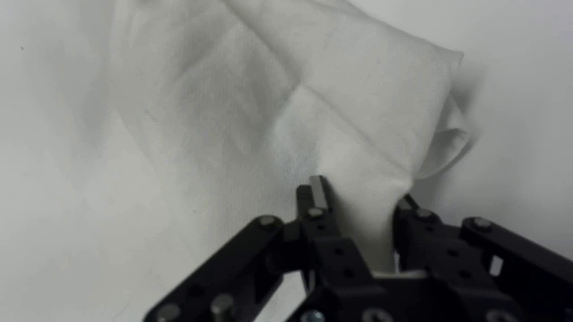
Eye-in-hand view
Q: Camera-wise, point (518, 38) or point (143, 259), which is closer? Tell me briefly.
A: Point (518, 38) is nearer the lens.
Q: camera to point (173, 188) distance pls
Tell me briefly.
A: Around 0.174 m.
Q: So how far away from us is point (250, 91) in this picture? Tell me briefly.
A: The depth is 0.173 m.
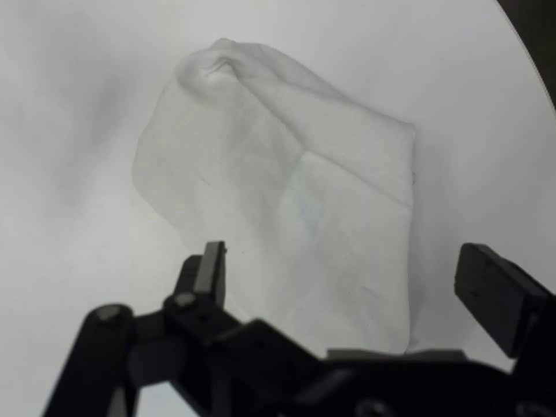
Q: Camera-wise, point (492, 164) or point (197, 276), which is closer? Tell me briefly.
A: Point (197, 276) is nearer the lens.
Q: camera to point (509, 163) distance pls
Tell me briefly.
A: Around 0.347 m.
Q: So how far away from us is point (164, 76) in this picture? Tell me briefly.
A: The depth is 0.361 m.
